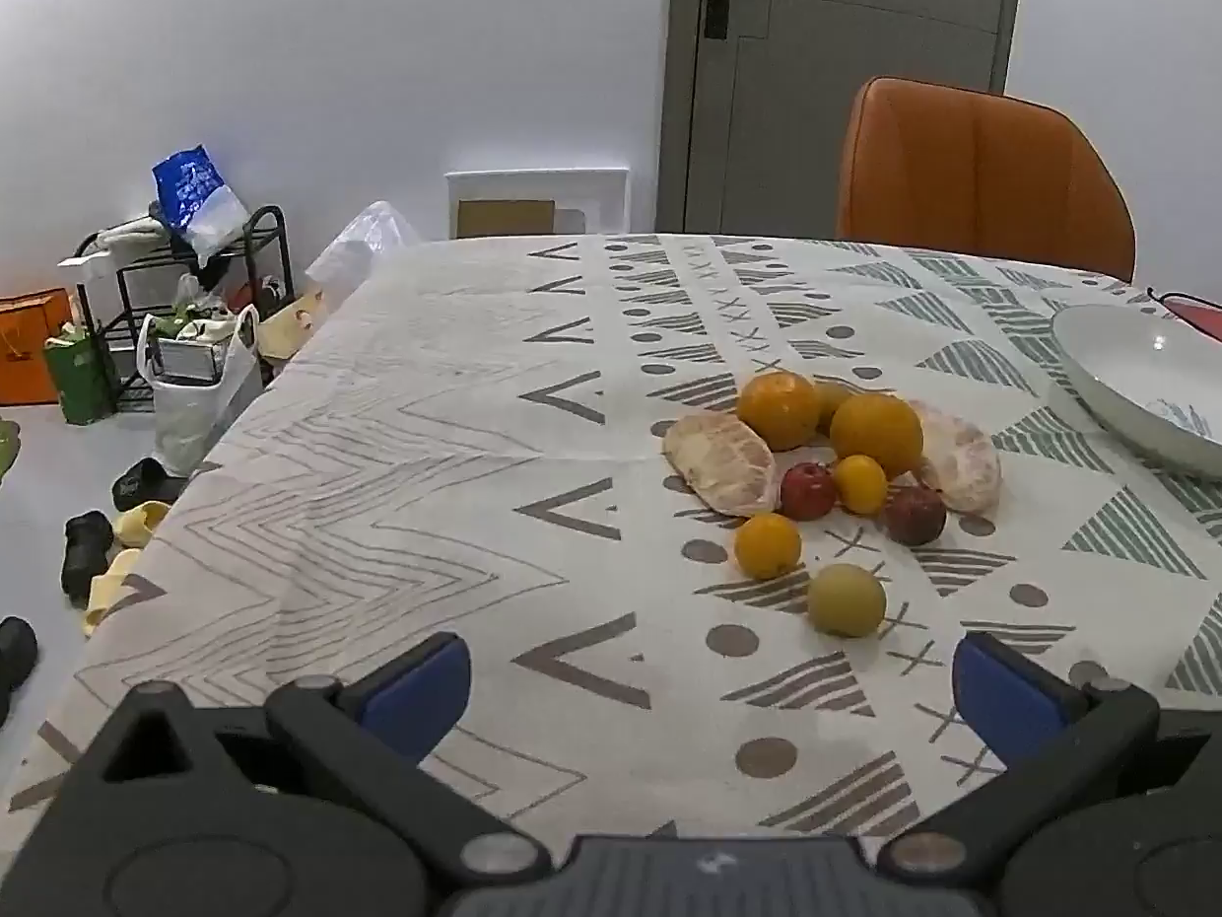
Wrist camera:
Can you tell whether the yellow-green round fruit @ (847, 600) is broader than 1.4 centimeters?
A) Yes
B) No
A
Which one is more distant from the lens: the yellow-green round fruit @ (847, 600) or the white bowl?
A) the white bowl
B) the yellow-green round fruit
A
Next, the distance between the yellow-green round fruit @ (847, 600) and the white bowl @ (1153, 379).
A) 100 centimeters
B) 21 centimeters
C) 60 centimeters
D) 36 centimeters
D
